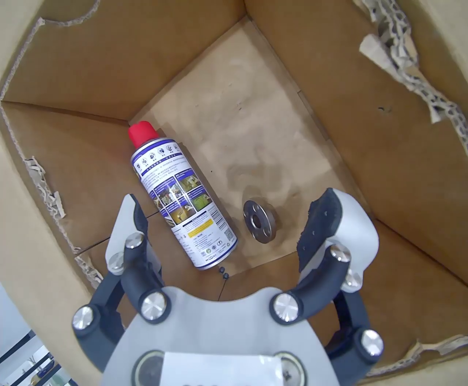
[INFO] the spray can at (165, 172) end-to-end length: 194 millimeters
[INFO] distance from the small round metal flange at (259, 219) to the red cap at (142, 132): 178 millimeters
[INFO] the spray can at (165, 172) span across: 59 millimeters
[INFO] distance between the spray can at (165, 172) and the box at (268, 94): 155 millimeters
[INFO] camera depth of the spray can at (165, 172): 195 millimeters
